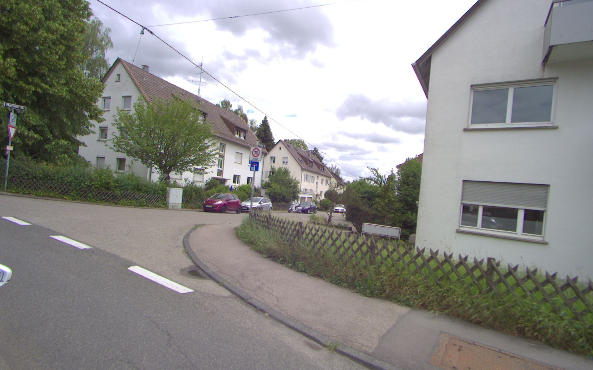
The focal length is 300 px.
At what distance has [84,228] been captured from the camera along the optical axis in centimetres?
806

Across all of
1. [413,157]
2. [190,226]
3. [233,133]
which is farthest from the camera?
[233,133]

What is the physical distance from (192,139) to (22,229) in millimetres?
15003

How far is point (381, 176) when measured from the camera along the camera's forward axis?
2782 cm

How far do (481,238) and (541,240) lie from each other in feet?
4.69

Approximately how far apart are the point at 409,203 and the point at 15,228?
27391 mm

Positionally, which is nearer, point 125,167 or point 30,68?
point 30,68

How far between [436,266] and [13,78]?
21.3m

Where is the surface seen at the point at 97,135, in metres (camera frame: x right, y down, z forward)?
(-19.02, -5.34, 28.99)

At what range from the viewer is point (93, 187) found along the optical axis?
55.1ft

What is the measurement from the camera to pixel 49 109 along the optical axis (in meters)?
20.1

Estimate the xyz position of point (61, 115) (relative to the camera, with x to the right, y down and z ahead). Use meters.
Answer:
(-14.04, -4.47, 18.10)

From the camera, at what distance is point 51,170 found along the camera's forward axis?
15.6m

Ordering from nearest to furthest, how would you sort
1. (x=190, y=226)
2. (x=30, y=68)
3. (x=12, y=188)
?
(x=190, y=226)
(x=12, y=188)
(x=30, y=68)

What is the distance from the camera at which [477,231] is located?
30.8ft

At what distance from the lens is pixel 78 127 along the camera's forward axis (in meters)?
20.3

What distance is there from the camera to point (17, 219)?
8228mm

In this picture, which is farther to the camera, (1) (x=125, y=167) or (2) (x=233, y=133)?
(2) (x=233, y=133)

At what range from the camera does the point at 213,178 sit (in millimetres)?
34434

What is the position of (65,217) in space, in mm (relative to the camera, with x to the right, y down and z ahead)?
(-7205, 725, 9473)

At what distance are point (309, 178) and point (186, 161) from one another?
4014 centimetres

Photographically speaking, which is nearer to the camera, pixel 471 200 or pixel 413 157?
pixel 471 200

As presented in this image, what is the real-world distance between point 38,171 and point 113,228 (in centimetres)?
1068
